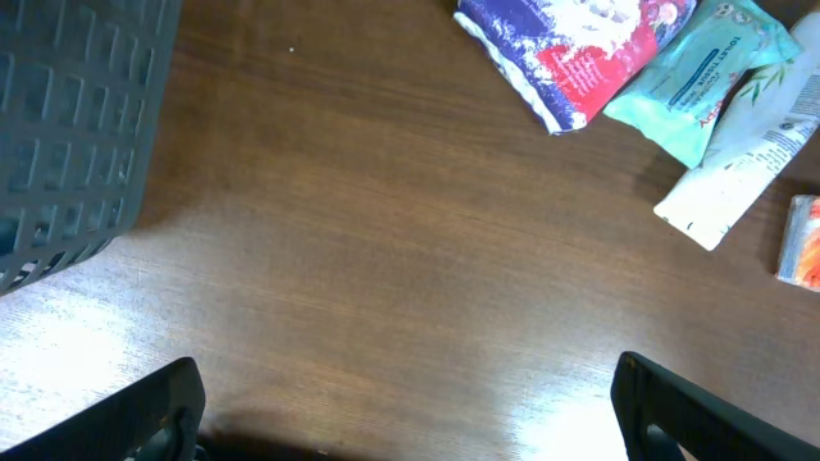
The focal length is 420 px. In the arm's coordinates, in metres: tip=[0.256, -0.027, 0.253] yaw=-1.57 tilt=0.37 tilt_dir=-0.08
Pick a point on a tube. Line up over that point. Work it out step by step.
Tube: pixel (770, 122)
Going straight down, the gripper lands at: (400, 245)
Error right in the picture: about 0.284 m
Error up in the picture: about 0.103 m
Picture right, in the arm's axes = (cos(yaw), sin(yaw)) = (cos(-1.57), sin(-1.57)) = (0.001, -1.000)
Picture up, in the arm's axes = (-sin(yaw), cos(yaw)) = (1.000, 0.001)
Move = error right * picture right + error up * picture up = 0.284 * (0.001, -1.000) + 0.103 * (1.000, 0.001) = (0.103, -0.284) m
New position = tip + move = (0.256, -0.027) + (0.103, -0.284) = (0.359, -0.311) m
Length of the move = sqrt(0.103^2 + (-0.284)^2) = 0.302 m
Lined up already (within 0.02 m)? 0.302 >= 0.02, so no
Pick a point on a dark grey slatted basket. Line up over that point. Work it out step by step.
Dark grey slatted basket: pixel (83, 46)
Going straight down, the gripper lands at: (400, 245)
Error right in the picture: about -0.177 m
Error up in the picture: about 0.123 m
Picture right, in the arm's axes = (cos(yaw), sin(yaw)) = (cos(-1.57), sin(-1.57)) = (0.001, -1.000)
Picture up, in the arm's axes = (-sin(yaw), cos(yaw)) = (1.000, 0.001)
Move = error right * picture right + error up * picture up = -0.177 * (0.001, -1.000) + 0.123 * (1.000, 0.001) = (0.123, 0.177) m
New position = tip + move = (0.256, -0.027) + (0.123, 0.177) = (0.379, 0.150) m
Length of the move = sqrt(0.123^2 + 0.177^2) = 0.216 m
Lined up already (within 0.02 m)? 0.216 >= 0.02, so no
